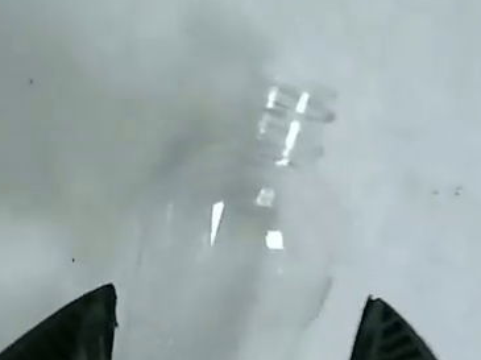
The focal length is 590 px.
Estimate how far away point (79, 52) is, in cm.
12.9
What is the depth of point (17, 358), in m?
0.11
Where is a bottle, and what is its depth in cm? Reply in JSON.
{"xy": [228, 282], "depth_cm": 14.9}
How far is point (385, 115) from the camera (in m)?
0.13
